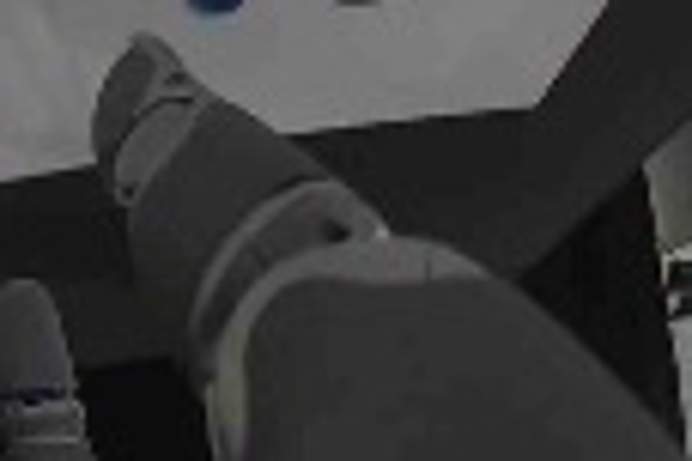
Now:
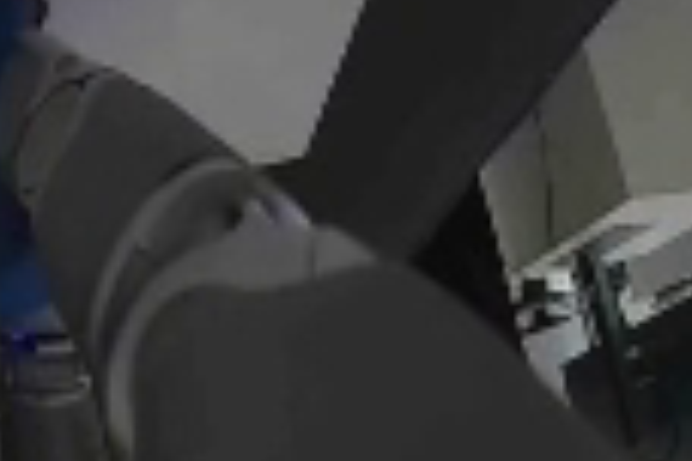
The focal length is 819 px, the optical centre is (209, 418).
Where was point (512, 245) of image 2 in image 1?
[668, 228]
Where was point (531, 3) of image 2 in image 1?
out of view
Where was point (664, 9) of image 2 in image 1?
out of view
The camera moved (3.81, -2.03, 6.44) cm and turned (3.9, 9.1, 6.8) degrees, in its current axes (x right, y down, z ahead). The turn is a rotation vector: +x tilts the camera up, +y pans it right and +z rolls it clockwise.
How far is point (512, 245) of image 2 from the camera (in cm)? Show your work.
Same point in image 1: (668, 228)
Lens distortion: too large to triangulate
Depth: about 171.0 cm
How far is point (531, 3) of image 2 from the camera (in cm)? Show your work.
Same point in image 1: out of view, so can't triangulate
Depth: about 20.5 cm
